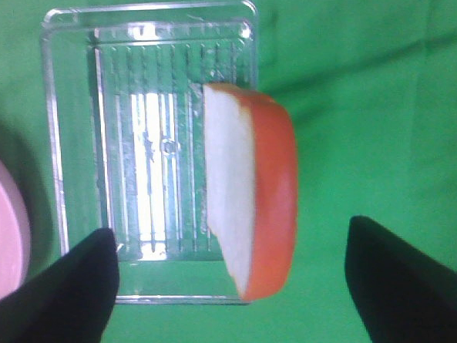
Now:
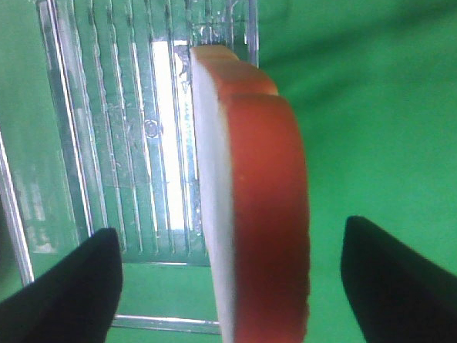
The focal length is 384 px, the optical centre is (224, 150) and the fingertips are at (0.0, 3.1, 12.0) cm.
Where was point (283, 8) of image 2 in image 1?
[271, 58]
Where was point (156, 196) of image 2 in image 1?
[169, 201]
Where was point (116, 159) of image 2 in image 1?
[138, 172]
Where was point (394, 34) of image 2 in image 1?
[350, 75]
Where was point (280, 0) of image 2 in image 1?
[268, 53]
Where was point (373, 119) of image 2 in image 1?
[339, 137]
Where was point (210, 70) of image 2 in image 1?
[228, 92]
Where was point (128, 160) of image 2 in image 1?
[147, 172]
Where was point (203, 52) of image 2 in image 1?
[215, 85]
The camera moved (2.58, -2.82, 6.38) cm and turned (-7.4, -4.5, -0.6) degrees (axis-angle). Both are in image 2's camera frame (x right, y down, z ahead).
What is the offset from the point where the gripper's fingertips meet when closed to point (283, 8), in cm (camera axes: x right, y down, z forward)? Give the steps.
Same point in image 1: (271, 58)
Lens distortion: small
With the camera's turn undone = (271, 58) rotated by (7.4, 4.5, 0.6) degrees = (306, 3)
Parallax in x = 306 - 283 = 23 px
Pixels from centre = 306 - 224 = 82 px
Depth = (focal length * move right - pixels from centre * move ahead) / parallax = (384 * 2.58 - 82 * 6.38) / 23 = (990.72 - 523.16) / 23 = 467.56 / 23 = 20.3 cm
Right of the camera = (x - centre x) * depth / focal length = (283 - 224) * 20.3 / 384 = 3.1 cm
Down from the camera = (y - centre y) * depth / focal length = (8 - 150) * 20.3 / 384 = -7.5 cm
From the fingertips = (right, down, depth) - fingertips = (3.1, -7.5, 20.3) - (0.0, 3.1, 12.0) = (3.1, -10.6, 8.3) cm
Would closing now pinch that exact spot? no
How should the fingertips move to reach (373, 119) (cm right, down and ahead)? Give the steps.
Same point in image 1: (339, 137)
Lens distortion: small
With the camera's turn undone = (339, 137) rotated by (7.4, 4.5, 0.6) degrees = (375, 87)
Parallax in y = 87 - 119 = -32 px
Pixels from centre = 87 - 150 = -63 px
Depth = (focal length * move down - pixels from centre * move ahead) / parallax = (384 * (-2.82) - (-63) * 6.38) / (-32) = (-1082.88 - (-401.94)) / (-32) = -680.94 / (-32) = 21.3 cm
Right of the camera = (x - centre x) * depth / focal length = (373 - 224) * 21.3 / 384 = 8.3 cm
Down from the camera = (y - centre y) * depth / focal length = (119 - 150) * 21.3 / 384 = -1.7 cm
From the fingertips = (right, down, depth) - fingertips = (8.3, -1.7, 21.3) - (0.0, 3.1, 12.0) = (8.3, -4.8, 9.3) cm
Would closing now pinch that exact spot? no
